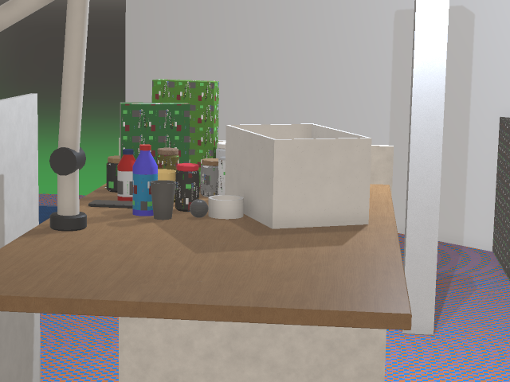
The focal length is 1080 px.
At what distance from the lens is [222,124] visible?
7.619 m

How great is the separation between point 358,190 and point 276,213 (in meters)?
0.225

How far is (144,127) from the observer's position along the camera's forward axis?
9.955 feet

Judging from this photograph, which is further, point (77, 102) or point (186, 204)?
point (186, 204)

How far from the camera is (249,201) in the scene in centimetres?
279.6

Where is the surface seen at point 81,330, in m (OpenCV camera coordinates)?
(-0.699, 0.564, 4.350)

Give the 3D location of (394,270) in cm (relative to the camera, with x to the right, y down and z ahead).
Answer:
(28.7, 16.4, 222.4)

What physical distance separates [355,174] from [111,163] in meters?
0.809

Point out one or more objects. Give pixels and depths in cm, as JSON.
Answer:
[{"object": "ball", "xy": [198, 208], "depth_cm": 274.7}]

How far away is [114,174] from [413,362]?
1502mm

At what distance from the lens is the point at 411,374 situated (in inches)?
153.01

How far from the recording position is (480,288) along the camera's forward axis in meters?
5.187

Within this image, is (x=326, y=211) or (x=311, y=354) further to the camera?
(x=311, y=354)

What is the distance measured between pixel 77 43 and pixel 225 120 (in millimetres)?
5094

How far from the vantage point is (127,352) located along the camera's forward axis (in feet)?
11.977

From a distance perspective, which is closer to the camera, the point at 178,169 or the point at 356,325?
the point at 356,325

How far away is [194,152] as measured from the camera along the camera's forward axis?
320.7cm

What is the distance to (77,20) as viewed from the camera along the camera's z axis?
8.197 feet
